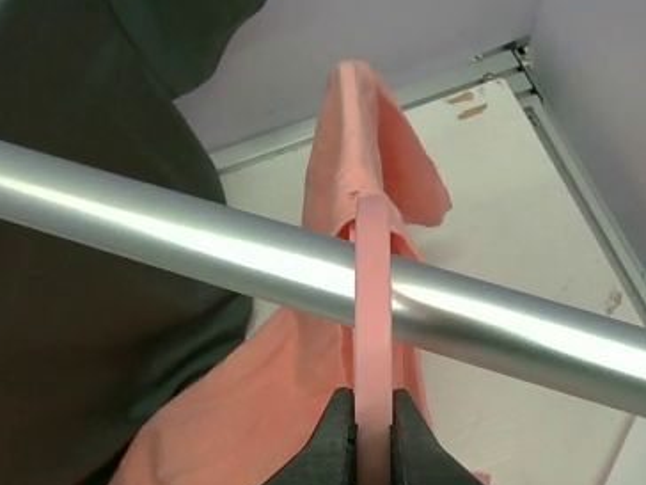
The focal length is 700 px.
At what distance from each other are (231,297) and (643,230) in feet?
1.215

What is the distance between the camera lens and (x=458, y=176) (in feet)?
2.129

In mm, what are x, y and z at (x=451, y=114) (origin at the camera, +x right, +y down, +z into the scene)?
(125, -123, 681)

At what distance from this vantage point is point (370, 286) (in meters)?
0.133

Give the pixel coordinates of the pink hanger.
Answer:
[373,279]

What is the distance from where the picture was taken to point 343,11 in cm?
60.6

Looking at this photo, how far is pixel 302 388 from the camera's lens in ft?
1.764

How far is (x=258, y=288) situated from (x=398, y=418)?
5.3 centimetres

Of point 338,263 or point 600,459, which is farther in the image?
point 600,459

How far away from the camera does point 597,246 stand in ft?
1.973

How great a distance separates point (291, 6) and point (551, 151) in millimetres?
274

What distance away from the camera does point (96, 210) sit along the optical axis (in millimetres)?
177

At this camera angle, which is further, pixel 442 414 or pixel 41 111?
pixel 442 414

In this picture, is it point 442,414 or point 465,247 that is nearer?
point 442,414

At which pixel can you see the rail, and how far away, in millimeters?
(158,226), 173 millimeters

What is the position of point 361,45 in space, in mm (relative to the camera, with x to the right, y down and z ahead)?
(36, -176, 645)

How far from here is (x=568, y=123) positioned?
688 mm

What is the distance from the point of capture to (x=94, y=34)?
15.97 inches

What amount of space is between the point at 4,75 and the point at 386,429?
30.0 cm
